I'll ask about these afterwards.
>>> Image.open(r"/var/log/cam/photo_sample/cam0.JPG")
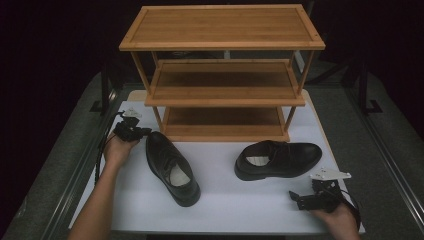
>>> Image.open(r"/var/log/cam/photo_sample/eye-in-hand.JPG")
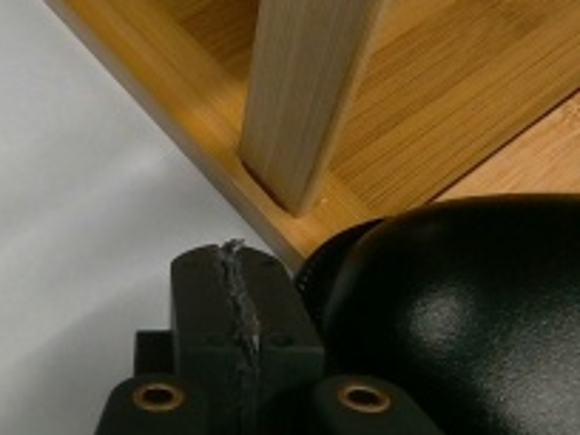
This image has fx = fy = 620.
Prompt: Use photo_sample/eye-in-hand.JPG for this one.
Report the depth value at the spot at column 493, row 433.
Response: 81 millimeters

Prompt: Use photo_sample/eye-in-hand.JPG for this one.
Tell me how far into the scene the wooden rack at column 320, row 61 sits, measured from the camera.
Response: 106 millimeters

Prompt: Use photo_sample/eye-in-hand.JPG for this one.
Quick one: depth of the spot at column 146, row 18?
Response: 167 millimeters

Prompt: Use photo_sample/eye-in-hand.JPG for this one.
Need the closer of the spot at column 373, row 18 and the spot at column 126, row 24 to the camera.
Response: the spot at column 373, row 18

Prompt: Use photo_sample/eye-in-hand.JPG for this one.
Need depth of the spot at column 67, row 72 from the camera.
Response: 160 millimeters

